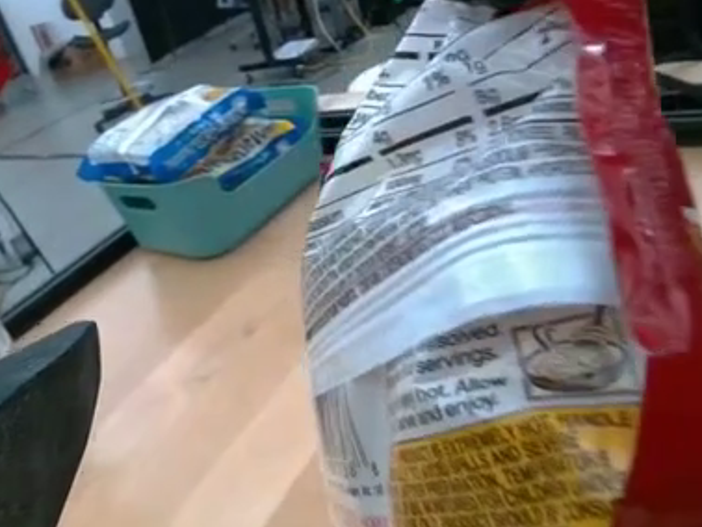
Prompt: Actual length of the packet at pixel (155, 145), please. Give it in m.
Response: Probably 0.147 m.

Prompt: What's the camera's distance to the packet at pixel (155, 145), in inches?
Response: 18.5 in, roughly.

